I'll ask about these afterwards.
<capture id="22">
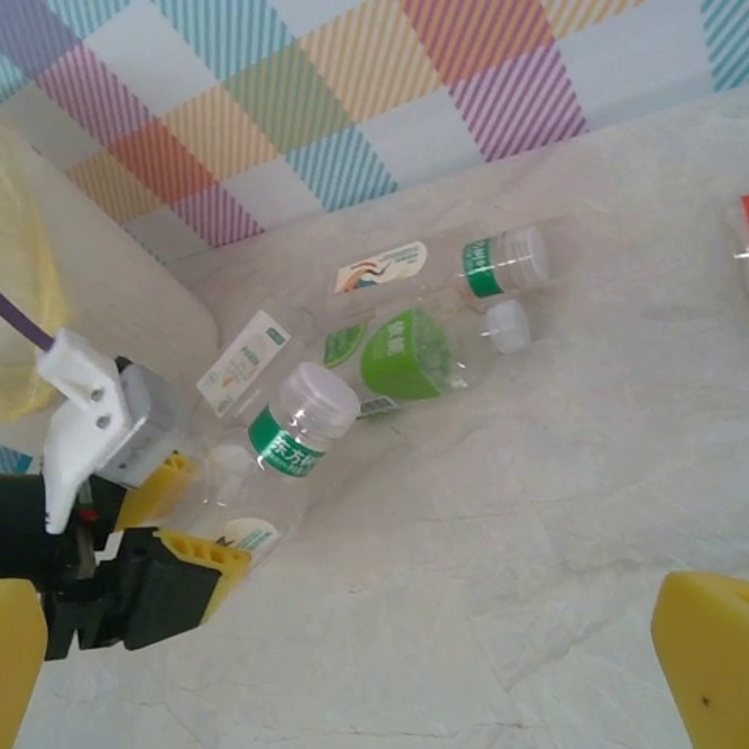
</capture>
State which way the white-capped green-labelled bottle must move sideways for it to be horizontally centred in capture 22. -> right
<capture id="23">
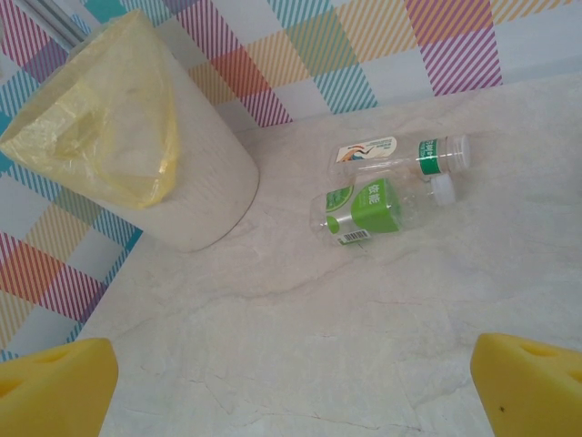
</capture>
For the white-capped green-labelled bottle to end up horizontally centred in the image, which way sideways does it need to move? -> left
